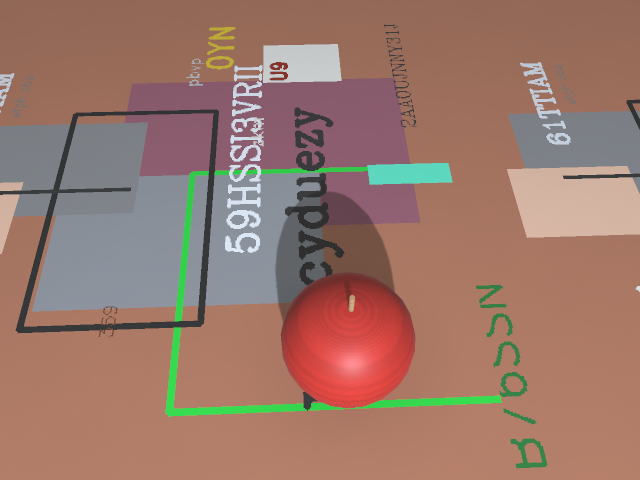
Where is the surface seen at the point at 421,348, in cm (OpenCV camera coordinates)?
(5.3, 5.7, 32.0)

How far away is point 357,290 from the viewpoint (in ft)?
0.896

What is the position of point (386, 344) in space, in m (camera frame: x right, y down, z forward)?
(0.029, 0.045, 0.263)

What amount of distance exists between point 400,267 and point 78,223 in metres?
0.192

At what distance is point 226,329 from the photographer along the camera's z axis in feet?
1.065

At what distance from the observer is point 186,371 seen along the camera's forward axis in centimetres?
31.1

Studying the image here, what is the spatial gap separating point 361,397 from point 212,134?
21.6 cm

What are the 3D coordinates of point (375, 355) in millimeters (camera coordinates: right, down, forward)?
(24, 49, 261)

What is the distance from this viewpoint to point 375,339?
26.2cm

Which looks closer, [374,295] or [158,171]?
[374,295]

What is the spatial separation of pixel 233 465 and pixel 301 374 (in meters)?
0.057

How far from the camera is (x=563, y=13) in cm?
48.9

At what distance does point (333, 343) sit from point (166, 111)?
0.770 ft

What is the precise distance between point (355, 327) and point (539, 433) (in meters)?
0.111

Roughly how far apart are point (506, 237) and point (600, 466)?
133mm

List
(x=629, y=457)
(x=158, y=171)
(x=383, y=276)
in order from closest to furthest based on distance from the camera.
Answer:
(x=629, y=457) → (x=383, y=276) → (x=158, y=171)

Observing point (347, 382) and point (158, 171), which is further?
point (158, 171)

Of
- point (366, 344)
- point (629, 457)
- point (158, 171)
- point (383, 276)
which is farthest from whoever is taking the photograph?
point (158, 171)

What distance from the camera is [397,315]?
27.2 centimetres

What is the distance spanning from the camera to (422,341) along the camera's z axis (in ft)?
1.056

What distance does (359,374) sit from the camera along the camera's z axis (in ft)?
0.855

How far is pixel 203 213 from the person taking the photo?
0.369 meters
